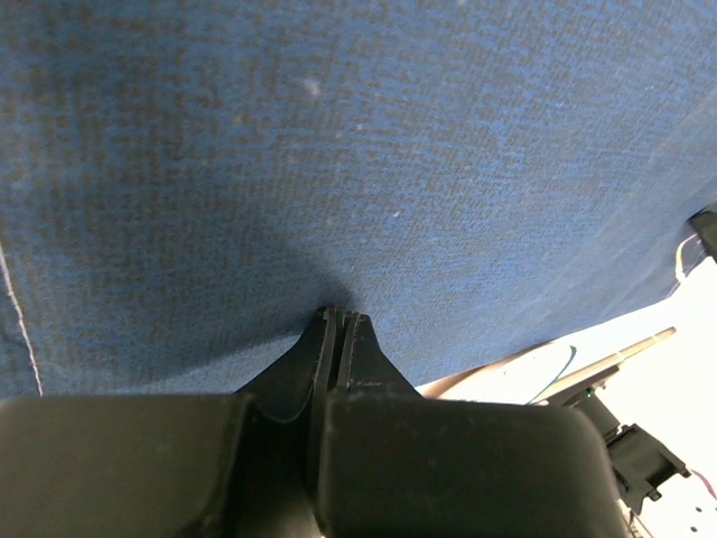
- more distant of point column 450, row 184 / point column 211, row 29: point column 450, row 184
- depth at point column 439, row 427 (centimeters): 3.3
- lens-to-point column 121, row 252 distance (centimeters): 8.8
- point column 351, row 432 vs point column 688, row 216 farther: point column 688, row 216
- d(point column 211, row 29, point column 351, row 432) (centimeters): 6.5
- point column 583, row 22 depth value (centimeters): 10.8
